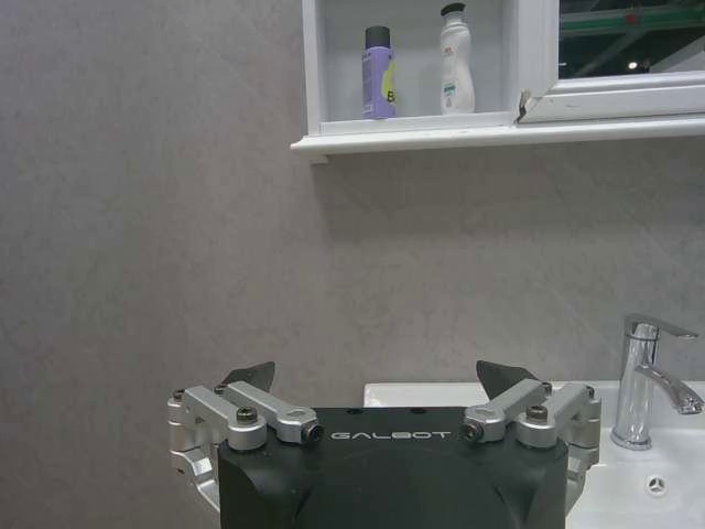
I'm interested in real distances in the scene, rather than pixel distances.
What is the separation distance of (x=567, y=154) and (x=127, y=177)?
0.694 m

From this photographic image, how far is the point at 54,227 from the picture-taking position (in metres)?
0.726

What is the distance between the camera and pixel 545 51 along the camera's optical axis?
1.720 feet

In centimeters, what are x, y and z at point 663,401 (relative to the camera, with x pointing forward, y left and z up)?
(64.6, -47.1, -20.2)

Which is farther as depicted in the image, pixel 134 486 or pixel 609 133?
pixel 134 486

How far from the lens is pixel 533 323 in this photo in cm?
67.1

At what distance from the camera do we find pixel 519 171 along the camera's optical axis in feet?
2.116

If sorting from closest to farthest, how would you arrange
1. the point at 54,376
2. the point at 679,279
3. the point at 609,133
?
the point at 609,133, the point at 679,279, the point at 54,376

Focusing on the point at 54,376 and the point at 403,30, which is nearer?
the point at 403,30

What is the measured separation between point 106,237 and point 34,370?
284 millimetres

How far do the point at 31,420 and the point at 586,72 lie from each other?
1064mm

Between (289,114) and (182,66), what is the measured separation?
188 millimetres

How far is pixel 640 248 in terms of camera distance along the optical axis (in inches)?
25.28

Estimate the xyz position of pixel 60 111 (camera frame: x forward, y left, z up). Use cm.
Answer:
(70.1, 48.2, 25.8)

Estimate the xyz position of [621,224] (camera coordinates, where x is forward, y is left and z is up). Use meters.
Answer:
(0.640, -0.402, 0.067)

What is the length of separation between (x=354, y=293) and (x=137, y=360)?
39.9 centimetres

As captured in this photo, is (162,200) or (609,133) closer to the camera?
(609,133)

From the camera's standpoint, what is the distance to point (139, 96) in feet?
2.255

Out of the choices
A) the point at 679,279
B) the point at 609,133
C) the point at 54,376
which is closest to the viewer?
the point at 609,133

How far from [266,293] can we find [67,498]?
1.816ft

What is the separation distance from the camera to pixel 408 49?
2.138ft

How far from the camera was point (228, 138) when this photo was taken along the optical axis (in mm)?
683

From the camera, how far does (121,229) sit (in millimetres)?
717
